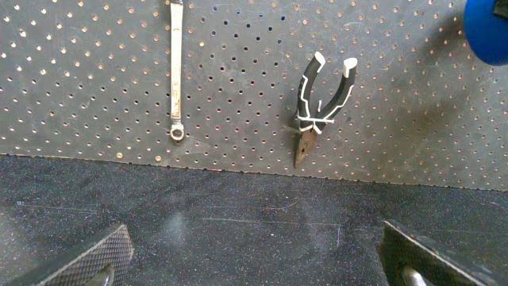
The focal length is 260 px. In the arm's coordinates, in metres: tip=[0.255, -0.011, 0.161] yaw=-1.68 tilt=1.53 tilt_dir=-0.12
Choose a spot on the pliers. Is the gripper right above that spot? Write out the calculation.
Pliers: pixel (313, 124)
Spot straight below the gripper: below the picture
Offset right in the picture ≈ 0.072 m
Offset up in the picture ≈ 0.223 m
Picture right, in the arm's axes = (cos(yaw), sin(yaw)) = (cos(-1.68), sin(-1.68)) = (-0.109, -0.994)
Picture up, in the arm's axes = (-sin(yaw), cos(yaw)) = (0.994, -0.109)
Move = offset right × picture right + offset up × picture up = 0.072 × (-0.109, -0.994) + 0.223 × (0.994, -0.109) = (0.214, -0.096) m
Target = tip + move = (0.255, -0.011) + (0.214, -0.096) = (0.469, -0.107) m
Length of the move = √(0.214² + (-0.096)²) = 0.235 m
Lined up (within 0.02 m)? 0.235 ≥ 0.02, so no
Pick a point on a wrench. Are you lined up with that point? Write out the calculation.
Wrench: pixel (177, 133)
Spot straight below the gripper: below the picture
Offset right in the picture ≈ -0.097 m
Offset up in the picture ≈ 0.234 m
Picture right, in the arm's axes = (cos(yaw), sin(yaw)) = (cos(-1.68), sin(-1.68)) = (-0.109, -0.994)
Picture up, in the arm's axes = (-sin(yaw), cos(yaw)) = (0.994, -0.109)
Move = offset right × picture right + offset up × picture up = -0.097 × (-0.109, -0.994) + 0.234 × (0.994, -0.109) = (0.243, 0.071) m
Target = tip + move = (0.255, -0.011) + (0.243, 0.071) = (0.498, 0.060) m
Length of the move = √(0.243² + 0.071²) = 0.253 m
Lined up (within 0.02 m)? 0.253 ≥ 0.02, so no
